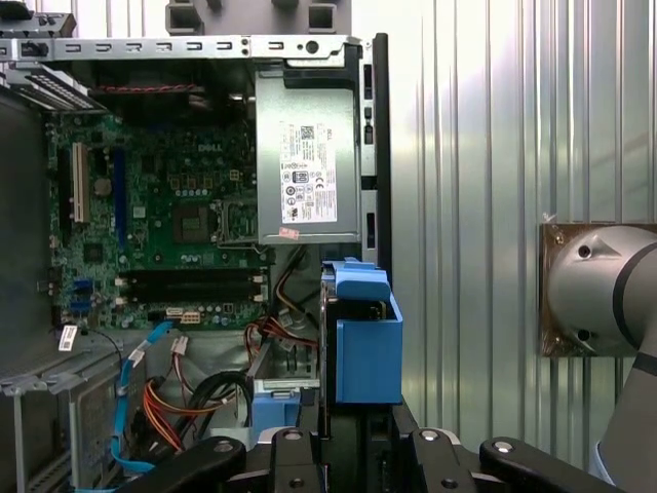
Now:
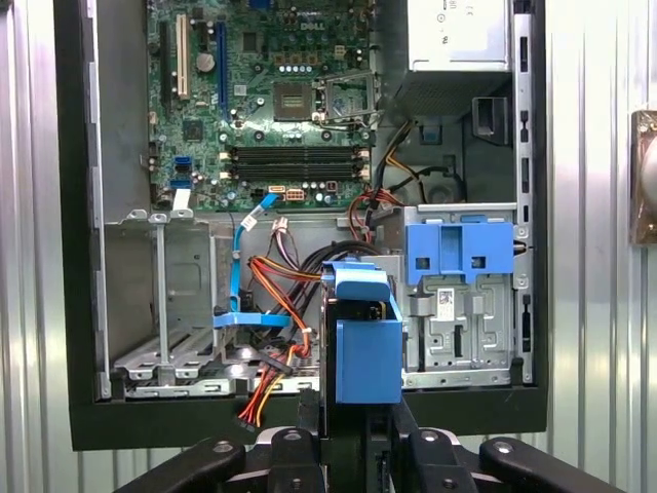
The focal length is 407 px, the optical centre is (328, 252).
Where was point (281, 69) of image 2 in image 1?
[178, 193]
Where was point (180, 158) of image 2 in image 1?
[79, 282]
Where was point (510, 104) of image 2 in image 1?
hidden
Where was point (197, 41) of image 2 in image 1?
[96, 165]
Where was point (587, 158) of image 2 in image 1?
[494, 270]
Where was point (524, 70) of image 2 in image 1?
[370, 246]
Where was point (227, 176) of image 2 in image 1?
[123, 301]
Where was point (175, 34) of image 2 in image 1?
[71, 161]
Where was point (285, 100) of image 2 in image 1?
[183, 221]
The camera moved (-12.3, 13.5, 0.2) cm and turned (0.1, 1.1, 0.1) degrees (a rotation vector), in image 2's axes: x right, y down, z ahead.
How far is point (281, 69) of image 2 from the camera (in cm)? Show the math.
Match in image 1: (178, 193)
Lens distortion: small
With the camera's turn undone = (178, 193) rotated by (-0.1, -1.1, -0.1) degrees = (169, 194)
Disparity in y = 194 − 69 = 125 px
Pixels from centre = 194 − 252 = -58 px
Depth = (focal length × move down − pixels from centre × move ahead) / disparity = (407 × 13.5 − (-58) × 0.2) / 125 = (5494.5 − (-11.6)) / 125 = 5506.1 / 125 = 44.0 cm
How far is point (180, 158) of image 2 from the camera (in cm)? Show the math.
Match in image 1: (79, 282)
Lens distortion: small
With the camera's turn undone = (79, 282) rotated by (-0.1, -1.1, -0.1) degrees = (68, 284)
Disparity in y = 284 − 158 = 126 px
Pixels from centre = 284 − 252 = 32 px
Depth = (focal length × move down − pixels from centre × move ahead) / disparity = (407 × 13.5 − 32 × 0.2) / 126 = (5494.5 − 6.4) / 126 = 5488.1 / 126 = 43.6 cm
